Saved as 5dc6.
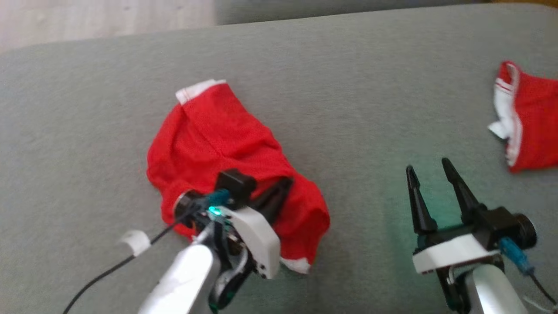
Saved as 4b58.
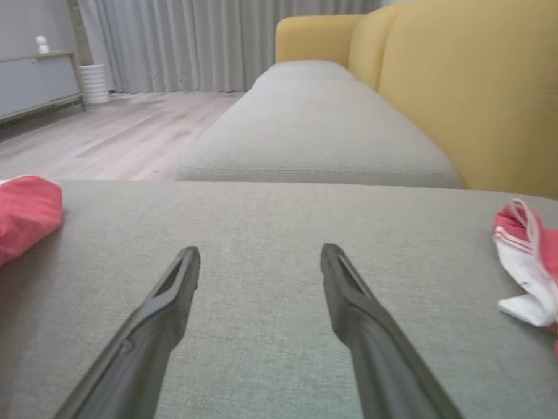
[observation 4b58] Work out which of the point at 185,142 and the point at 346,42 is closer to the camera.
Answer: the point at 185,142
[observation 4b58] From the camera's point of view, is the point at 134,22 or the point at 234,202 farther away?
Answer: the point at 134,22
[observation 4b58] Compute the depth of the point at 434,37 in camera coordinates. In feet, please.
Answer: 2.8 ft
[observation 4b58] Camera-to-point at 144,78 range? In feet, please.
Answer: 11.9 ft
